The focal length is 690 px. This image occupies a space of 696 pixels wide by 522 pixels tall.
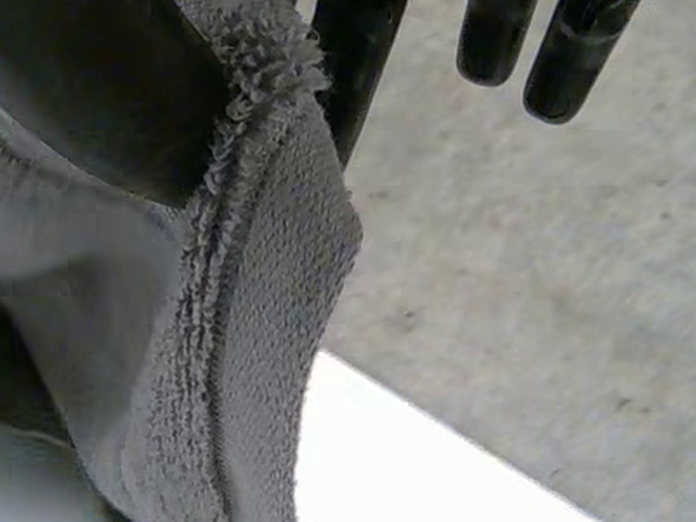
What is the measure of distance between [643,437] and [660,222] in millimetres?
189

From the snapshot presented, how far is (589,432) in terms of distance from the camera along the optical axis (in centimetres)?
63.4

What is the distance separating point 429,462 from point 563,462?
13.4 cm

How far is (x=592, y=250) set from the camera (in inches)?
24.12

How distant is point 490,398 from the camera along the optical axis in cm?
65.7

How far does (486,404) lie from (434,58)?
326mm

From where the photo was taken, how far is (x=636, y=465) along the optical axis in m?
0.625

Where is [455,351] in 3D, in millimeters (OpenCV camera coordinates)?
(101, 86, 663)

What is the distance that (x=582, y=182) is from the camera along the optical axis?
0.608 m

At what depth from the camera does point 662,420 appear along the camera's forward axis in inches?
24.18

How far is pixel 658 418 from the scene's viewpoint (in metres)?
0.615

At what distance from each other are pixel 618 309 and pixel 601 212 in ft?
0.281

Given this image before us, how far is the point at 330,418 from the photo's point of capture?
593 millimetres

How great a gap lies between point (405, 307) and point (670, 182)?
0.252m

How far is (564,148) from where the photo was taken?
609mm

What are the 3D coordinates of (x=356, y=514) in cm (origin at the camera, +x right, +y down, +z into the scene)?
(0.6, 18.3, 49.6)

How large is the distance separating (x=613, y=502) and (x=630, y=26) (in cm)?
41.3

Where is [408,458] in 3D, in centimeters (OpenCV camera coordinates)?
(5.1, 16.9, 59.1)
